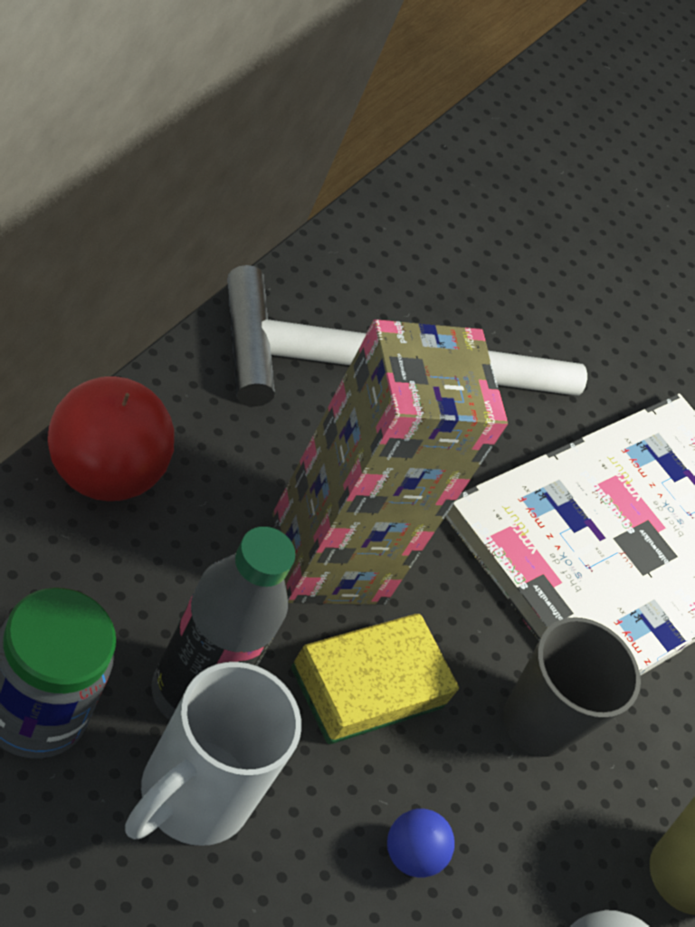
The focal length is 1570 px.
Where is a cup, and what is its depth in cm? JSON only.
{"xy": [579, 677], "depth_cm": 102.5}
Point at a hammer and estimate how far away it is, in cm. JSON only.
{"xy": [342, 347], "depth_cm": 114.2}
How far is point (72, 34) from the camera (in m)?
1.25
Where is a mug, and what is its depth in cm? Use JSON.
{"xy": [233, 734], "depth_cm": 92.9}
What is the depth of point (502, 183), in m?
1.35
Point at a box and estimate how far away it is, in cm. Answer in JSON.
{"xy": [388, 461], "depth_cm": 90.5}
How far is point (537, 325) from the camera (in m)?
1.26
